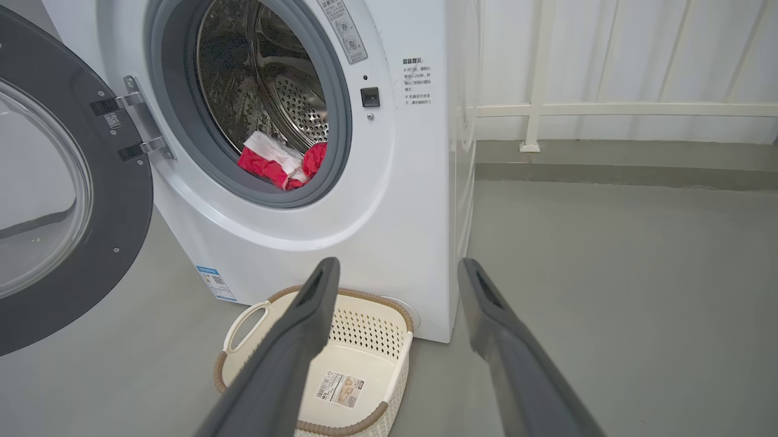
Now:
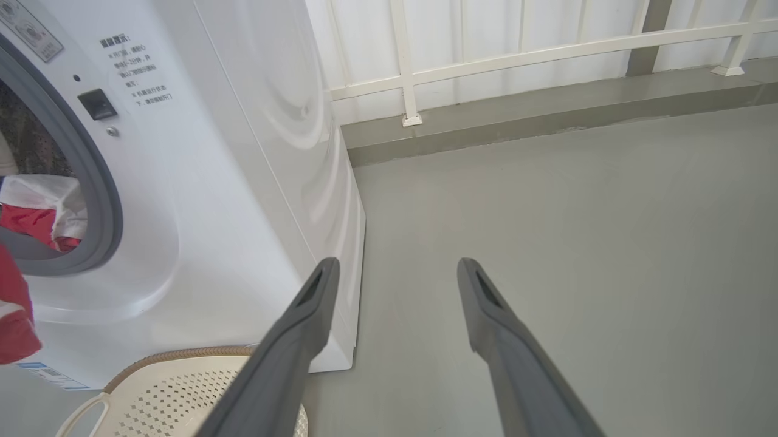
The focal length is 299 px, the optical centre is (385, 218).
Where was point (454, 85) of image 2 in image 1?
[578, 122]
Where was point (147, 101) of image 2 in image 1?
[413, 102]
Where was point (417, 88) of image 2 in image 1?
[542, 119]
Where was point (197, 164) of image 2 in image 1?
[423, 148]
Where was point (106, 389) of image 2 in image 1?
[269, 299]
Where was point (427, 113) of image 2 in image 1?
[545, 143]
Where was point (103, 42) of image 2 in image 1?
[404, 60]
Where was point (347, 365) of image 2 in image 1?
[447, 340]
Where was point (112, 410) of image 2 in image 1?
[269, 317]
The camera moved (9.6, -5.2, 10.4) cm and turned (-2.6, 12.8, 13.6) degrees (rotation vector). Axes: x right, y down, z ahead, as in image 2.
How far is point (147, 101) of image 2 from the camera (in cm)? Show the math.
Match in image 1: (413, 102)
Lens distortion: small
Without the rotation = (413, 102) rotated by (2.6, -12.8, -13.6) degrees = (316, 89)
Parallax in x = 316 - 147 = 169 px
Pixels from centre = 316 - 385 = -69 px
Depth = (focal length * move right - pixels from centre * move ahead) / parallax = (299 * 9.6 - (-69) * 10.4) / 169 = (2870.4 - (-717.6)) / 169 = 3588 / 169 = 21.2 cm
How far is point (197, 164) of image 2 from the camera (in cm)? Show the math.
Match in image 1: (423, 148)
Lens distortion: small
Without the rotation = (423, 148) rotated by (2.6, -12.8, -13.6) degrees = (337, 134)
Parallax in x = 337 - 197 = 140 px
Pixels from centre = 337 - 385 = -48 px
Depth = (focal length * move right - pixels from centre * move ahead) / parallax = (299 * 9.6 - (-48) * 10.4) / 140 = (2870.4 - (-499.2)) / 140 = 3369.6 / 140 = 24.1 cm
